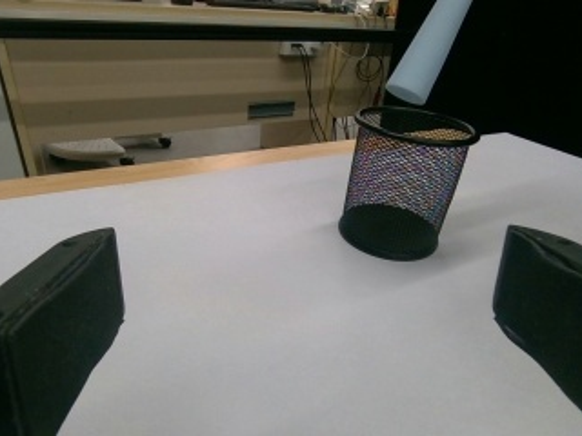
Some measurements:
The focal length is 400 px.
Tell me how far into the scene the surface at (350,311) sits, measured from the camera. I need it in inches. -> The depth is 10.0 in.
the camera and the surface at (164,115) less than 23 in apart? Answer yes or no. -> No.
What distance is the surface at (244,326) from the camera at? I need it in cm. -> 23.3 cm from the camera.
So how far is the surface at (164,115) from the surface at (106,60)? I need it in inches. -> Roughly 10.4 in in a straight line.
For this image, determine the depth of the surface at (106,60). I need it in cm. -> Maybe 121.3 cm.
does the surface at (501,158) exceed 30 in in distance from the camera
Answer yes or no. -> No.
